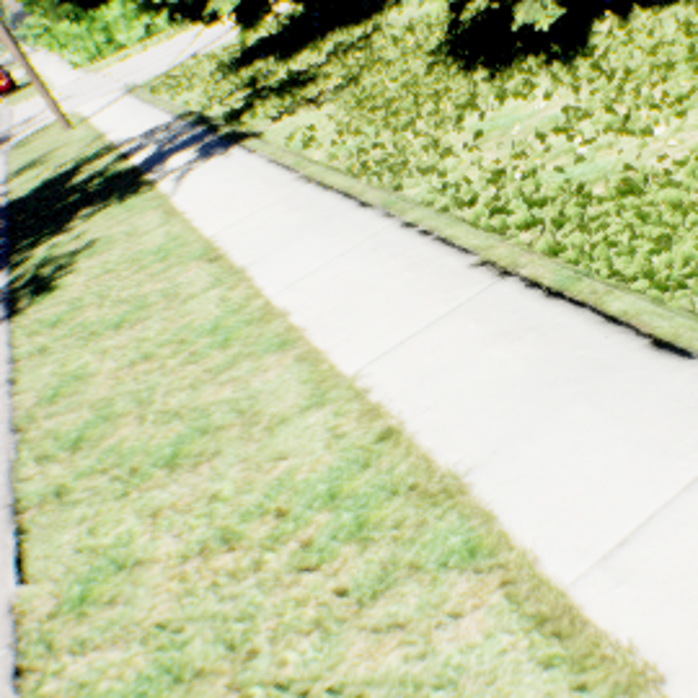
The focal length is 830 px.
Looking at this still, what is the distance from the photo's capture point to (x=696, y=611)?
2.55 meters

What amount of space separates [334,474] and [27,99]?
33832 mm

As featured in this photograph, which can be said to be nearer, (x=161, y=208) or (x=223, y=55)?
(x=161, y=208)

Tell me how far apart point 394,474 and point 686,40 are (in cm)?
568

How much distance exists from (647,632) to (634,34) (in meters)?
7.35

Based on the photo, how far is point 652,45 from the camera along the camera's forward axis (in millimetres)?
7724

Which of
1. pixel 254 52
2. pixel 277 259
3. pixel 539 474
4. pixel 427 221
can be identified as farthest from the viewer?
pixel 254 52

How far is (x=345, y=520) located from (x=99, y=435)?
248 cm

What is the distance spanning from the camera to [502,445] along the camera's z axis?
3.70 metres

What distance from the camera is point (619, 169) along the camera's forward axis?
575 centimetres

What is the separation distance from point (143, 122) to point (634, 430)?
1511 centimetres

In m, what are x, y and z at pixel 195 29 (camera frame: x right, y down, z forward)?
(-5.65, -12.47, 33.31)

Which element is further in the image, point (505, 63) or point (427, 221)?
point (505, 63)

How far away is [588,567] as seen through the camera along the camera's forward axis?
2919 mm

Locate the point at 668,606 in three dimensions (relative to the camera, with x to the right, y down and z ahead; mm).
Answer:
(1053, 845, 2619)

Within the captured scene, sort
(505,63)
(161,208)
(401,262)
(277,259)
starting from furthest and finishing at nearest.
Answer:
1. (161,208)
2. (505,63)
3. (277,259)
4. (401,262)

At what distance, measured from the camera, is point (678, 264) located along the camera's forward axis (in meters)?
4.28

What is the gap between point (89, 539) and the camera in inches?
187

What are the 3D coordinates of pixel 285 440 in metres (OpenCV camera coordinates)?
(-0.29, 0.47, 4.63)

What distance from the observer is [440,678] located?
2.87 meters

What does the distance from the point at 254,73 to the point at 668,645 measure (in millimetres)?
15613

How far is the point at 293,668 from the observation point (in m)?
3.27
